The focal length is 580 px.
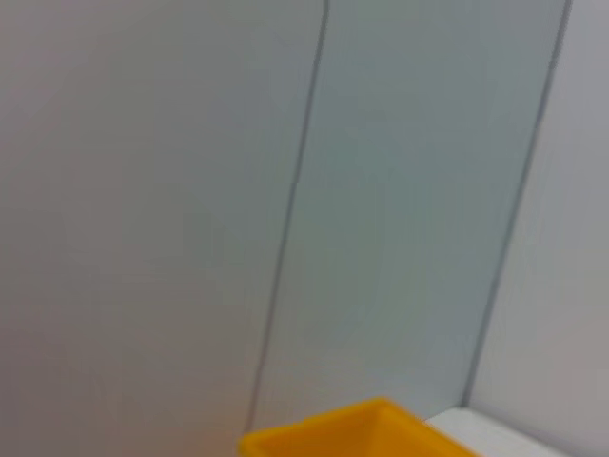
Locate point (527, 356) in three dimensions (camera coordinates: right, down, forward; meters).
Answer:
(0.288, 0.158, 0.736)

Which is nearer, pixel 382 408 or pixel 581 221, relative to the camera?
pixel 382 408

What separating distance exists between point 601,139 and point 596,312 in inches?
7.90

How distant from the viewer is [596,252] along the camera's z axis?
679 millimetres

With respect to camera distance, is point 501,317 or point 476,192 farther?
point 501,317

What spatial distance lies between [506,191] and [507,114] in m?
0.094

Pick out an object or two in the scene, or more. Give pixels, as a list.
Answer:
- yellow trash can [333,433]

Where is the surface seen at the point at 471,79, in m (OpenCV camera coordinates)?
(0.168, -0.147, 0.567)

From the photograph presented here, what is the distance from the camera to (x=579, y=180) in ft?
2.257

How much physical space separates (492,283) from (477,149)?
0.633 feet

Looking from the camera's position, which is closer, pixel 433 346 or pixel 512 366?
pixel 433 346

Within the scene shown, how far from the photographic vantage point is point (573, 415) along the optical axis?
27.65 inches

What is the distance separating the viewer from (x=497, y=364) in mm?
763

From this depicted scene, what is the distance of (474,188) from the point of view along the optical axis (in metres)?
0.625

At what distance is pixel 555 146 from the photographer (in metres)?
0.705

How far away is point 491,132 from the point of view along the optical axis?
621 mm

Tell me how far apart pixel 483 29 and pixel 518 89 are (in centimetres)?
10.8

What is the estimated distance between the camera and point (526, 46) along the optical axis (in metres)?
0.631
